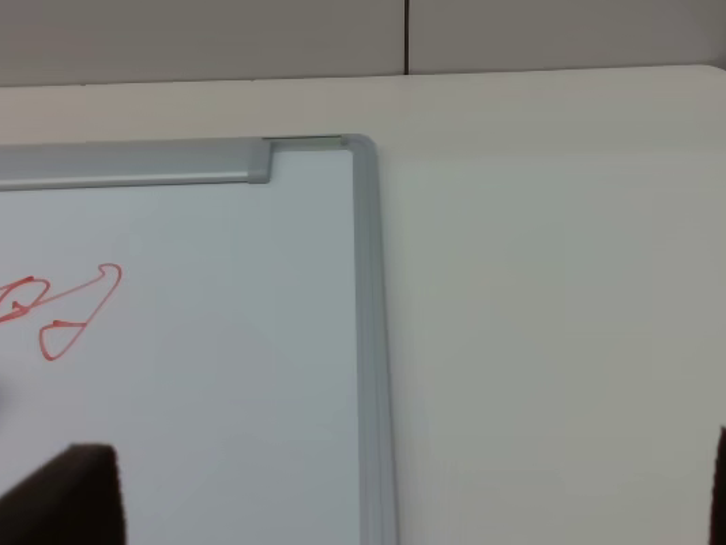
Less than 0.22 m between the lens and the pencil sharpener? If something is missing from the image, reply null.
null
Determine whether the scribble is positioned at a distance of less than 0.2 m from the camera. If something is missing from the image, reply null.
nope
